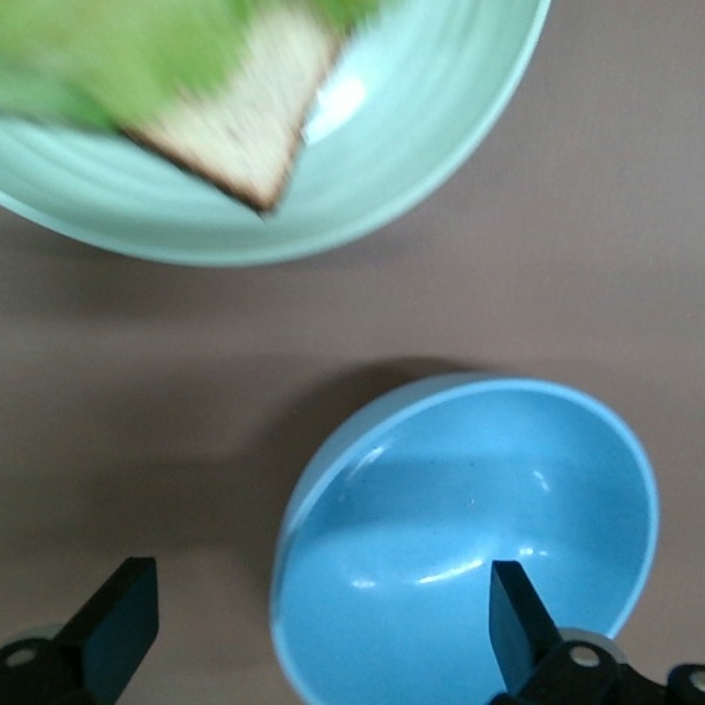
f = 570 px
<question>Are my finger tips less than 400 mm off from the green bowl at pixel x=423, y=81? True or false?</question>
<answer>True.</answer>
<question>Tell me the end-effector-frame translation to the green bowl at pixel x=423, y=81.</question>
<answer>Right: 30 mm; up: 150 mm; forward: 32 mm.</answer>
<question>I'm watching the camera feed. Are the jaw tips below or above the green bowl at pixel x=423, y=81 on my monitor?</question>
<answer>Below.</answer>
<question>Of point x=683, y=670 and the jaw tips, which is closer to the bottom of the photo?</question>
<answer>Point x=683, y=670.</answer>
